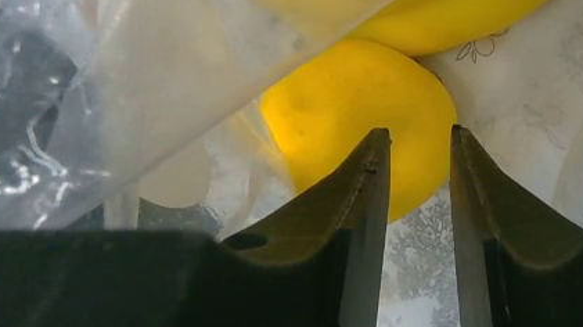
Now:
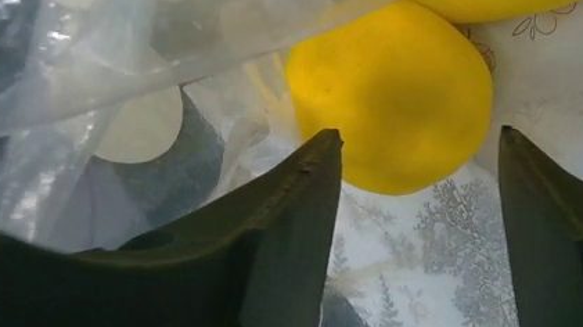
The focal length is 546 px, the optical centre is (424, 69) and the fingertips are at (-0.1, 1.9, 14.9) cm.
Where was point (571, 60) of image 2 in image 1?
[512, 77]
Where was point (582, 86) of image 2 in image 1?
[524, 99]
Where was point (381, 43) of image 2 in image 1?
[346, 81]
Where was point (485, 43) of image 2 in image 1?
[436, 71]
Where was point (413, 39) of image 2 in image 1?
[375, 73]
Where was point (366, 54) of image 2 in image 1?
[333, 94]
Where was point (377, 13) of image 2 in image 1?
[339, 52]
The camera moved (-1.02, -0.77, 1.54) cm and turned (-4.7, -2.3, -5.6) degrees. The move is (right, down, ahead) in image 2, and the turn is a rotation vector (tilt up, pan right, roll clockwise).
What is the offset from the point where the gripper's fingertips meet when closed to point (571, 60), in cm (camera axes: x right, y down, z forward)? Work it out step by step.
Same point in image 1: (512, 77)
Lens distortion: small
With the camera's turn undone = (512, 77) rotated by (4.7, 2.3, 5.6) degrees = (536, 42)
Disparity in x = 536 - 571 = -35 px
Pixels from centre = 536 - 424 = 112 px
Depth = (focal length * move right - pixels from centre * move ahead) / disparity = (546 * (-1.02) - 112 * 1.54) / (-35) = (-556.92 - 172.48) / (-35) = -729.4 / (-35) = 20.8 cm
Right of the camera = (x - centre x) * depth / focal length = (571 - 424) * 20.8 / 546 = 5.6 cm
Down from the camera = (y - centre y) * depth / focal length = (60 - 69) * 20.8 / 546 = -0.3 cm
From the fingertips = (right, down, depth) - fingertips = (5.6, -0.3, 20.8) - (-0.1, 1.9, 14.9) = (5.7, -2.2, 5.9) cm
Would closing now pinch that exact spot? no
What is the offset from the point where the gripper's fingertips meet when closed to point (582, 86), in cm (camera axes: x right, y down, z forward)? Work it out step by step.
Same point in image 1: (524, 99)
Lens distortion: small
With the camera's turn undone = (524, 99) rotated by (4.7, 2.3, 5.6) degrees = (545, 65)
Disparity in x = 545 - 582 = -37 px
Pixels from centre = 545 - 424 = 121 px
Depth = (focal length * move right - pixels from centre * move ahead) / disparity = (546 * (-1.02) - 121 * 1.54) / (-37) = (-556.92 - 186.34) / (-37) = -743.26 / (-37) = 20.1 cm
Right of the camera = (x - centre x) * depth / focal length = (582 - 424) * 20.1 / 546 = 5.8 cm
Down from the camera = (y - centre y) * depth / focal length = (86 - 69) * 20.1 / 546 = 0.6 cm
From the fingertips = (right, down, depth) - fingertips = (5.8, 0.6, 20.1) - (-0.1, 1.9, 14.9) = (5.9, -1.3, 5.2) cm
Would closing now pinch that exact spot? no
